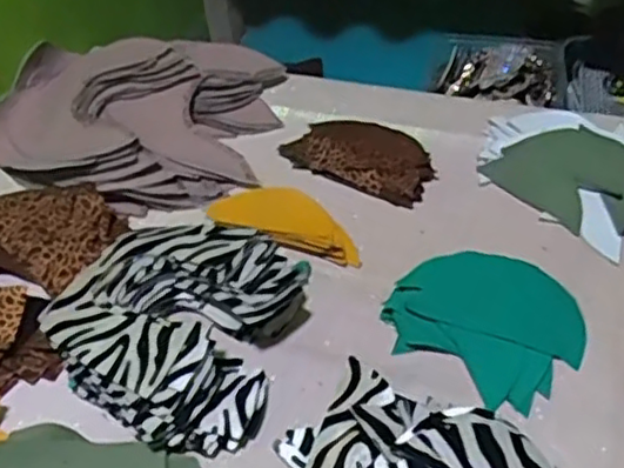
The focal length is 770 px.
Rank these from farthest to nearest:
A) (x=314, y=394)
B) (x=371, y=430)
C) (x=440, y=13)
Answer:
(x=440, y=13), (x=314, y=394), (x=371, y=430)

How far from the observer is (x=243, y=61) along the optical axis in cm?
77.3

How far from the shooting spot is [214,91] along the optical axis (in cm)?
75.7

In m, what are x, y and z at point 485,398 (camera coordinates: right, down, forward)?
(0.126, 0.119, 0.561)

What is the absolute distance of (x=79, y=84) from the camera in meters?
0.732

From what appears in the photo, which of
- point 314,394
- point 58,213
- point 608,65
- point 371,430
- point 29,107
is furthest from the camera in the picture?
point 608,65

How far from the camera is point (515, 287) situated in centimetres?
60.4

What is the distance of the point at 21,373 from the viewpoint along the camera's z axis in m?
0.590

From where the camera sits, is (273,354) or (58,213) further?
(58,213)

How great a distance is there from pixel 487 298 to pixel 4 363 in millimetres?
375

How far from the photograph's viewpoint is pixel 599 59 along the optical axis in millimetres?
876

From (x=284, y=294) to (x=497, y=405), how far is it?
0.172 m

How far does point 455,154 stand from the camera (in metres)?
0.713

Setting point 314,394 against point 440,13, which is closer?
point 314,394

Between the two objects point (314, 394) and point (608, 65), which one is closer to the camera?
point (314, 394)

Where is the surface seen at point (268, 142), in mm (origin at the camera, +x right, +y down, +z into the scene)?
(-43, -89, 749)

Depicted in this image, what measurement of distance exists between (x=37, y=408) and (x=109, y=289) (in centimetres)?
10.1

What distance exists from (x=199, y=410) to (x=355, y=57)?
60.9 centimetres

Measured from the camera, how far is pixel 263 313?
21.91 inches

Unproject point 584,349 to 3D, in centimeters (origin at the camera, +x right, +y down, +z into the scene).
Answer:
(20.2, 8.6, 57.4)

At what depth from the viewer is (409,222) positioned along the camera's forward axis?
0.676 m

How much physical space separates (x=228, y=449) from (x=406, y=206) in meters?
0.268

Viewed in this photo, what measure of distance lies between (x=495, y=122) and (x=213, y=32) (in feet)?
1.575
